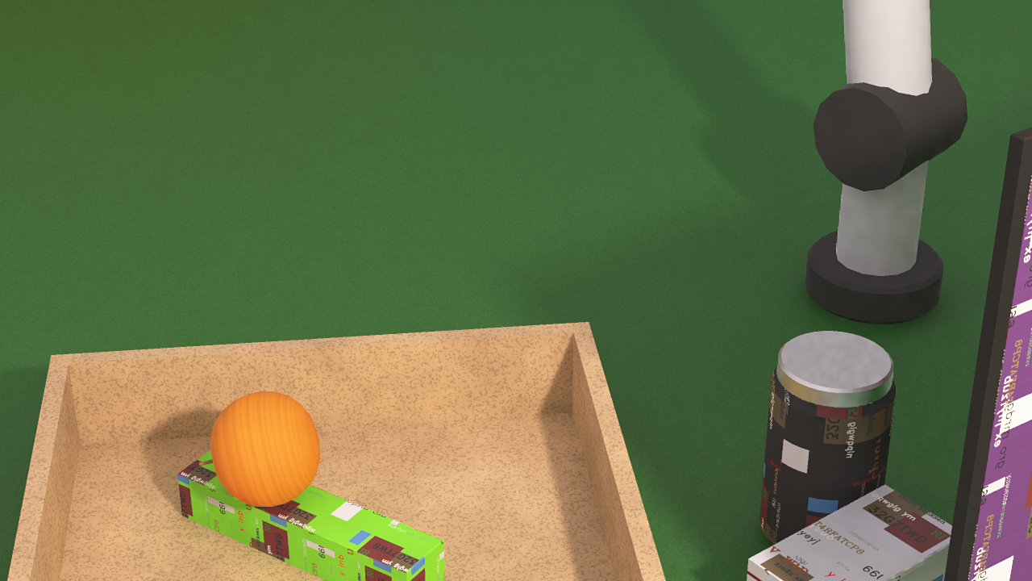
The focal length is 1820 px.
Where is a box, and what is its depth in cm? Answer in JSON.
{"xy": [314, 532], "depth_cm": 120.8}
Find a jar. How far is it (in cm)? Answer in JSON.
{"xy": [825, 428], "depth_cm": 118.3}
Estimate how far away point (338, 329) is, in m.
1.512
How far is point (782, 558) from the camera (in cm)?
114.1
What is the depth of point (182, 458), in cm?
134.6
